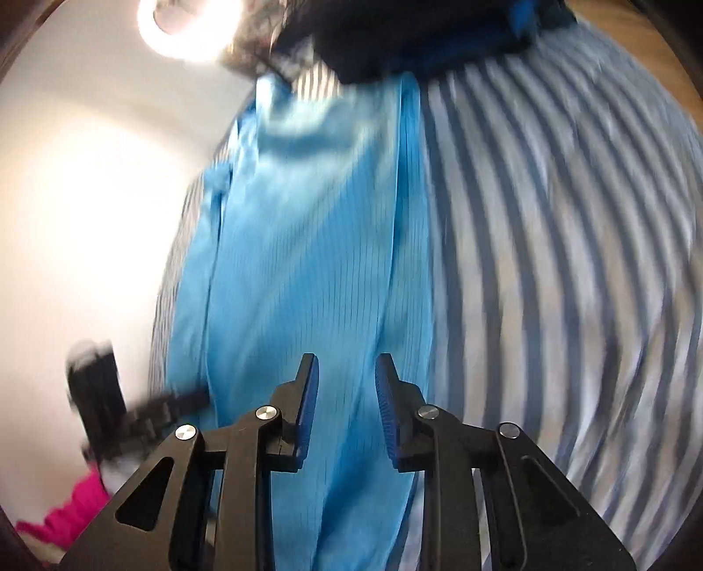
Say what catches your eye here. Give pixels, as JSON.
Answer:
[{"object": "striped bed", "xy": [549, 264]}]

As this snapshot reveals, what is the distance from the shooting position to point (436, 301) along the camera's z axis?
18.0cm

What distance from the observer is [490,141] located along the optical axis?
17.5 centimetres

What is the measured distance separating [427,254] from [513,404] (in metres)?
0.12

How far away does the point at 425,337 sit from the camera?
0.576ft

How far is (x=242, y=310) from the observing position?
0.26 m

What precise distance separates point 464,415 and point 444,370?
1.32 inches

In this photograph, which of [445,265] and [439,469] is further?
[445,265]

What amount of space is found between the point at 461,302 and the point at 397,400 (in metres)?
0.10

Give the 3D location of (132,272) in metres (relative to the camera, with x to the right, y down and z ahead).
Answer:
(-0.575, -0.059, 0.553)

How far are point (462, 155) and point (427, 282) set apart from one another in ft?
0.37

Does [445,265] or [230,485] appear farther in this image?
[445,265]

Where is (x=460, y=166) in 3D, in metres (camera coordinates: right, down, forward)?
(0.090, -0.103, 0.189)

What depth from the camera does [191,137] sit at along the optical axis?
2.377 ft

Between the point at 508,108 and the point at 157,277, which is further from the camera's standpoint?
the point at 157,277

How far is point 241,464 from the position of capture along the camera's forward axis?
59 mm

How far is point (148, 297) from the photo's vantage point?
582mm

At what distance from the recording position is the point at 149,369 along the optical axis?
543 mm
